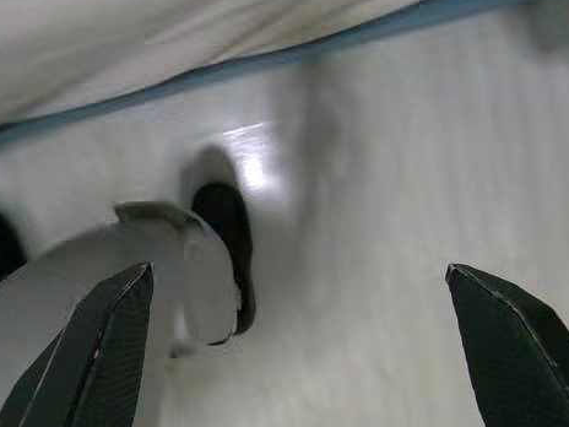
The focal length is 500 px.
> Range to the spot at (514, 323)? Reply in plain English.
The camera is 0.089 metres from the spot at (514, 323).
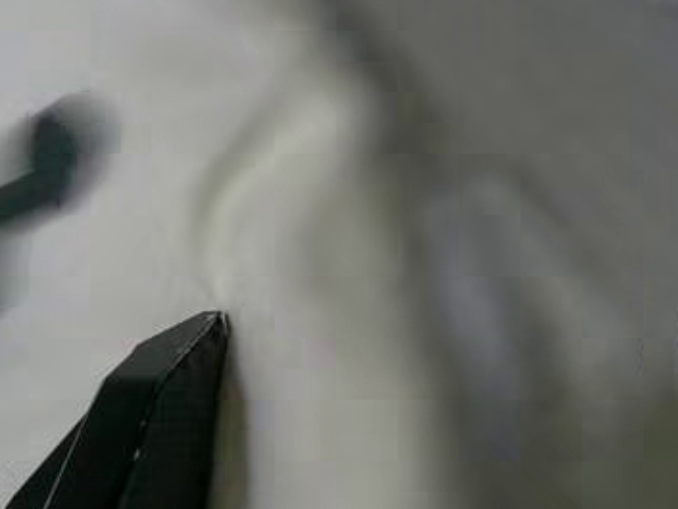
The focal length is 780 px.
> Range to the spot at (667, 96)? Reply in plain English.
The camera is 0.856 metres from the spot at (667, 96).
